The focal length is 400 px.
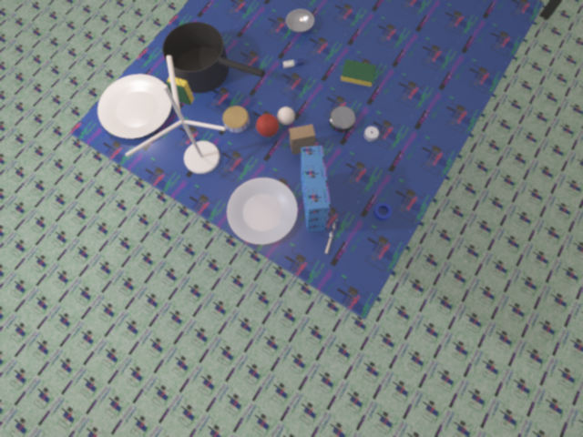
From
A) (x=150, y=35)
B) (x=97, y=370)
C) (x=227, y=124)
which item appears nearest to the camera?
(x=227, y=124)

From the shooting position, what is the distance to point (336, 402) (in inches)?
69.67

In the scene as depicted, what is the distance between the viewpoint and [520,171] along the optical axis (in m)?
2.10

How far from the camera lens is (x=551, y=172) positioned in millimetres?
2090

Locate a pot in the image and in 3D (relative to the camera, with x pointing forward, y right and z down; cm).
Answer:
(199, 54), at (140.9, -32.6, -58.5)

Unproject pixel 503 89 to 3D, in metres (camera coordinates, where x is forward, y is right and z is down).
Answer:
(2.254, 1.206, -0.734)

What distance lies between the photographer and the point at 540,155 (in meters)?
2.12

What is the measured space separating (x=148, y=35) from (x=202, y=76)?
144.8cm

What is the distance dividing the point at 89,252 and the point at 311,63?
1.45 m

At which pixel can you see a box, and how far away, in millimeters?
(315, 188), 1013 millimeters

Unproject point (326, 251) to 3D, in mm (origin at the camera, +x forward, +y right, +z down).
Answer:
(1167, 103, 98)

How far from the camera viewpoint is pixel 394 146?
1283 mm

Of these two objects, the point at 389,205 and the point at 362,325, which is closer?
the point at 389,205

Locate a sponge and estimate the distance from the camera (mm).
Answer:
[358,73], 1340 mm

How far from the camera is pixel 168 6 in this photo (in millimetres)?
2498

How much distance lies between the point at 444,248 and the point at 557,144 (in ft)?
2.90

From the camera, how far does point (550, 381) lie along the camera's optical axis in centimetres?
177.6

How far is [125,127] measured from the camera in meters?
1.32

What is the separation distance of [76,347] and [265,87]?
149.4cm

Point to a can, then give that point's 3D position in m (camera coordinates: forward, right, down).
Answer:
(236, 118), at (1.287, -0.179, -0.324)

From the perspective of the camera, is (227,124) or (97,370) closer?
(227,124)
